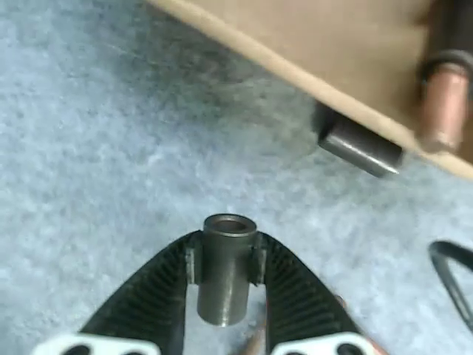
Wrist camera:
the dark grey cylindrical metal sleeve longest visible dimension ... 3.9 centimetres
depth of the dark grey cylindrical metal sleeve ... 11.2 centimetres
the dark grey cylindrical metal sleeve grip opening ... 1.6 centimetres
